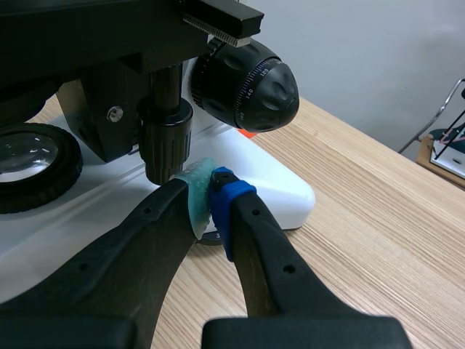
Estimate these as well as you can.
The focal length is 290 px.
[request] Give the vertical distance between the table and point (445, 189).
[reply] 0.0 cm
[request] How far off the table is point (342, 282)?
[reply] 0.0 cm
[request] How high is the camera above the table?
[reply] 20.9 cm
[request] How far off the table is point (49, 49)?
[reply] 16.6 cm
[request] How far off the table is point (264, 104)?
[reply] 12.1 cm
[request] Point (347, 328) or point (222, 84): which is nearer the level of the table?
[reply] Point (222, 84)
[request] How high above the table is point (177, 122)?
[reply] 12.4 cm
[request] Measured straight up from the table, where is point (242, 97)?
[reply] 12.3 cm
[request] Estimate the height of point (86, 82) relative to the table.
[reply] 12.6 cm
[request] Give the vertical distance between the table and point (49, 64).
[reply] 16.2 cm
